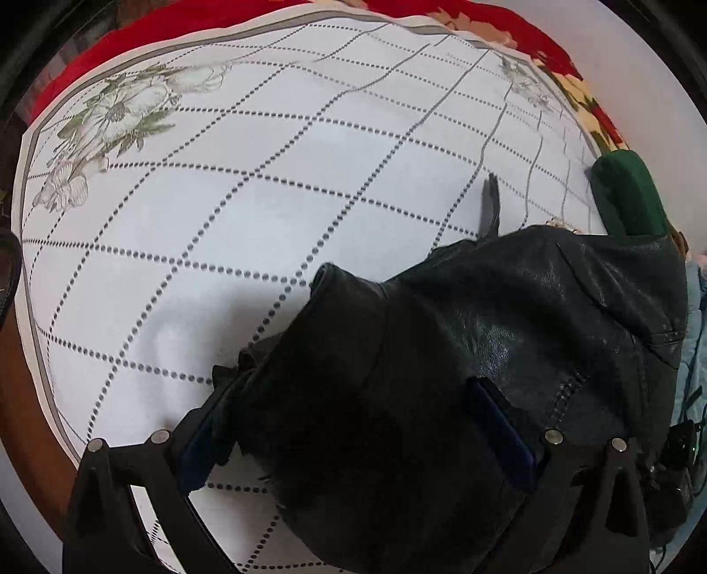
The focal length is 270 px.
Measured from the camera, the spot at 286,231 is 14.5 cm away.
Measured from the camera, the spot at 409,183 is 16.7 cm away.
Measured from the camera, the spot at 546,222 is 19.9 cm away.
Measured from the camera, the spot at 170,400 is 11.5 cm away.
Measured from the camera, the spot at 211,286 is 13.1 cm away.
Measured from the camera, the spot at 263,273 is 13.9 cm away.
